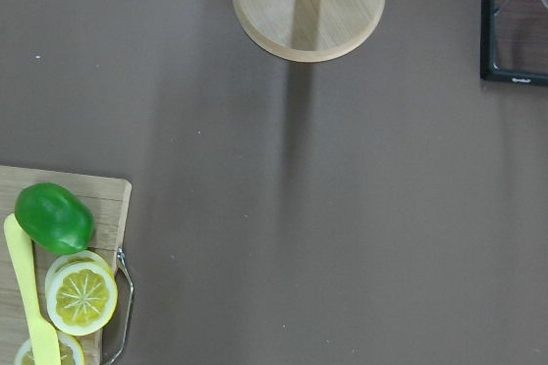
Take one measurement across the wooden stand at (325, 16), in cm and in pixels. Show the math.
Real size ≈ 13.8 cm
Opposite edges: (237, 16), (380, 16)
Size in the image = 380 − 237 = 143 px
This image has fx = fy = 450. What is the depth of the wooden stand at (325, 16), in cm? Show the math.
Depth = focal length × real size / size in the image = 450 × 13.8 / 143 = 43.4 cm
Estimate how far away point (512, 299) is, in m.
0.39
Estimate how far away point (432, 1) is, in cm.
44.5
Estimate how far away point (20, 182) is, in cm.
41.1
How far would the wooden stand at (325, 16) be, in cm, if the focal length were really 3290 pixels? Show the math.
Depth = focal length × real size / size in the image = 3290 × 13.8 / 143 = 317.5 cm
